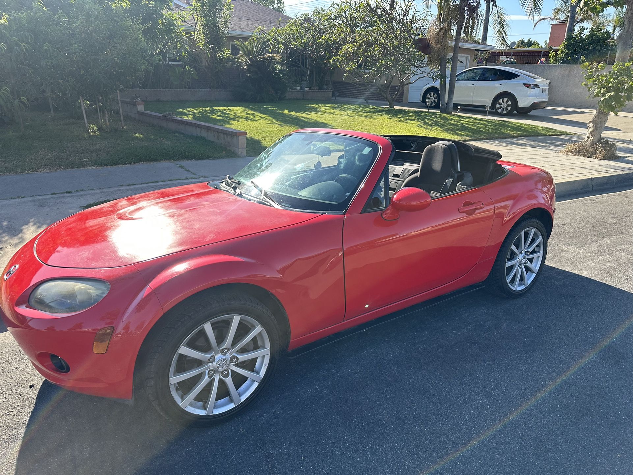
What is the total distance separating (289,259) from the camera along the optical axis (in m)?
2.66

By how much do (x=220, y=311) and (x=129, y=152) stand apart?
7.96 m

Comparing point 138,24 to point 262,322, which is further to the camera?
point 138,24

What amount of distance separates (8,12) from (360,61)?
36.4 ft

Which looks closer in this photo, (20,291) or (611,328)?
(20,291)

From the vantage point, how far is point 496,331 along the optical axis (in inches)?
144

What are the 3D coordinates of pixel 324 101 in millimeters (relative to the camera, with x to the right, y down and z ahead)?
(353, -6190, 21203)

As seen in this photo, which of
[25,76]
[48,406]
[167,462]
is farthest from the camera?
[25,76]

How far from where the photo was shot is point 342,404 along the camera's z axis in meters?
2.78

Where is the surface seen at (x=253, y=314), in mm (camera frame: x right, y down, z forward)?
(-340, 417, 2523)

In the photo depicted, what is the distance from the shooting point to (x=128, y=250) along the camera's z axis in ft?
8.21

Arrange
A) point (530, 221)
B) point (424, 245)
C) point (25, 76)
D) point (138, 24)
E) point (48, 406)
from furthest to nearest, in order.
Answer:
point (138, 24)
point (25, 76)
point (530, 221)
point (424, 245)
point (48, 406)

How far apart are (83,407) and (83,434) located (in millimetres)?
262

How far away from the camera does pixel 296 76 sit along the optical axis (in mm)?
22266

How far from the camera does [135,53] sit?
35.1 feet

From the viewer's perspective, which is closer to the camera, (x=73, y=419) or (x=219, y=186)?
(x=73, y=419)

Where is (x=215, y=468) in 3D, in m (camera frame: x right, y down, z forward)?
(-0.50, 1.14, 2.29)

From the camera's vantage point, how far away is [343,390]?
291cm

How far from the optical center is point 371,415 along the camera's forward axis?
2688mm

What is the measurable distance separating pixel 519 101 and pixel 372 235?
16785 millimetres

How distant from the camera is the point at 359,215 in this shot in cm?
298

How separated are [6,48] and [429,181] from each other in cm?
961

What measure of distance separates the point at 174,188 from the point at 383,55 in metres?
14.7
